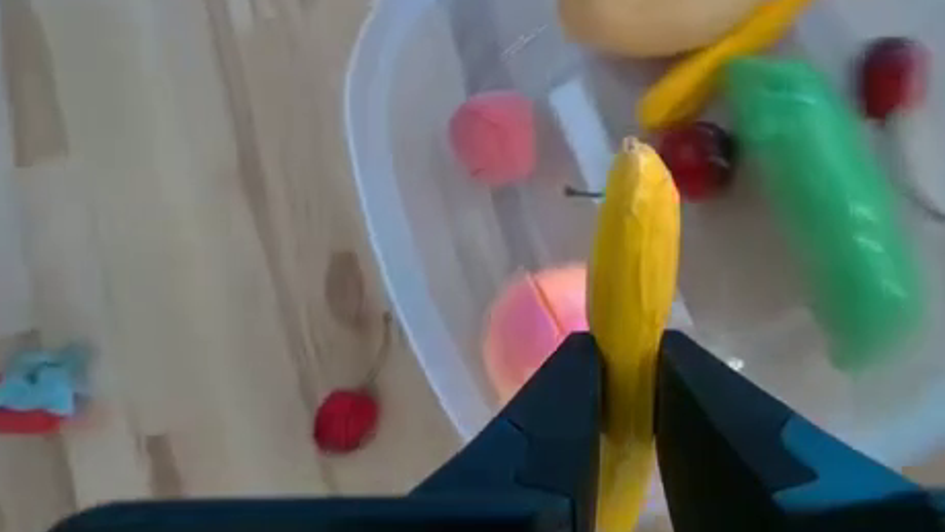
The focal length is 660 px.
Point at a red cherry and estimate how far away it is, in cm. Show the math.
Pixel: (695, 148)
Edge pixels: (686, 126), (720, 193)
Size in the image = √((720 - 686)² + (193 - 126)²) = 75 px
Real size ≈ 2.3 cm
Distance = focal length × real size / size in the image = 660 × 2.3 / 75 = 20.2 cm
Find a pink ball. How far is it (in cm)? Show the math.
Pixel: (489, 128)
Edge pixels: (493, 93), (493, 183)
Size in the image = 183 - 93 = 90 px
Real size ≈ 3.1 cm
Distance = focal length × real size / size in the image = 660 × 3.1 / 90 = 22.7 cm
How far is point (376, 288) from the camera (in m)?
0.255
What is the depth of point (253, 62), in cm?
26.9
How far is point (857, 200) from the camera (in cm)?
18.0
